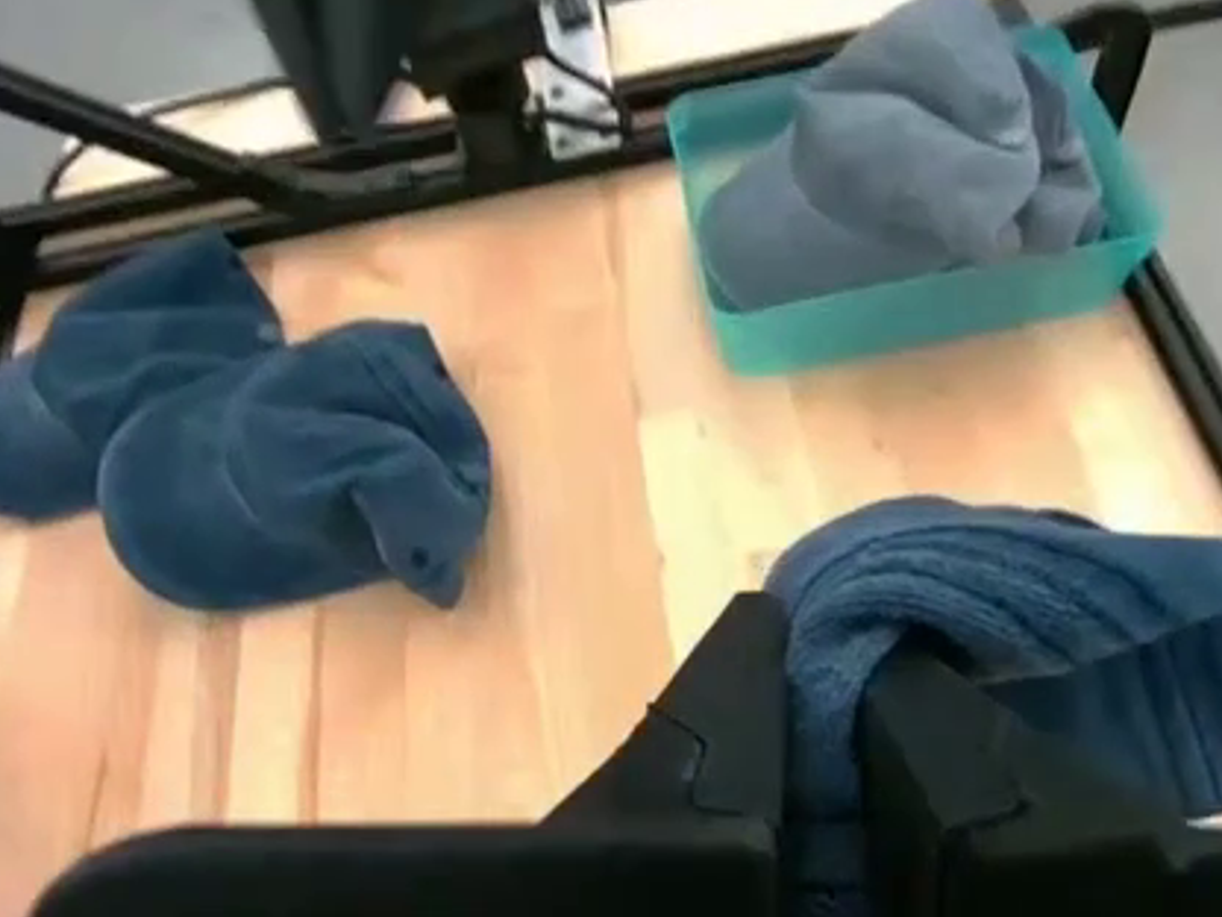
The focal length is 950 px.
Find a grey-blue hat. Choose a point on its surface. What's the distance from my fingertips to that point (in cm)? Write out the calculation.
Where the fingertips would meet: pixel (789, 632), depth ≈ 10.9 cm
Grey-blue hat: pixel (912, 139), depth ≈ 46.5 cm
Forward = object depth - fingertip depth = 46.5 - 10.9 = 35.6 cm
Right of the fingertips ≈ 9.5 cm
Down from the fingertips ≈ -18.1 cm
Distance = √(forward² + right² + down²) = √(35.6² + 9.5² + (-18.1)²) = 41.1 cm
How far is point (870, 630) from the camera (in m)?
0.09
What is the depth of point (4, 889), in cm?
46.8
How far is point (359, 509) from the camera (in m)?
0.47
